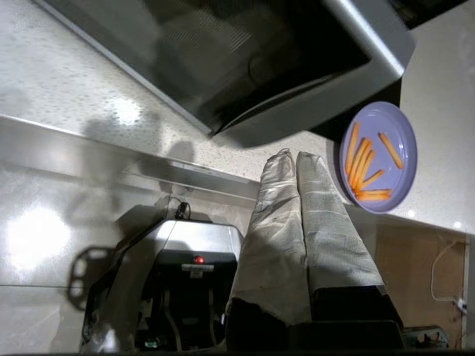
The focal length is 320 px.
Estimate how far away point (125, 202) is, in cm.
113.4
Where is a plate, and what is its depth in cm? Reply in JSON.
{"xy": [380, 117], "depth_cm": 58.6}
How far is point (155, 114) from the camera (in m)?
0.403
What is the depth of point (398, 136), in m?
0.616
